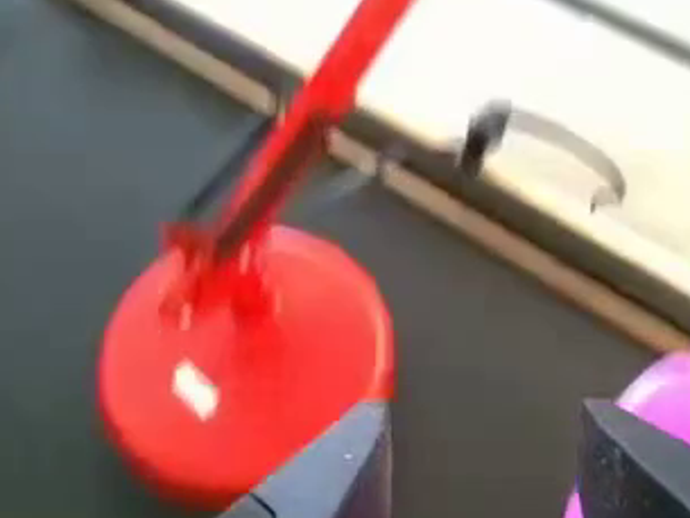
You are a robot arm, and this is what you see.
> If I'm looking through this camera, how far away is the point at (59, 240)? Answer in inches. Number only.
17.7
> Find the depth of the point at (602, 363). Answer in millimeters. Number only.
385
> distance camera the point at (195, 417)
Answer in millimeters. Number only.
351
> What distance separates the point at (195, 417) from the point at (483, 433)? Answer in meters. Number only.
0.142
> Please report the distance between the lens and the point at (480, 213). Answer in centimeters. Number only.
44.2
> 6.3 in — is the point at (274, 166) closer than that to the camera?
No
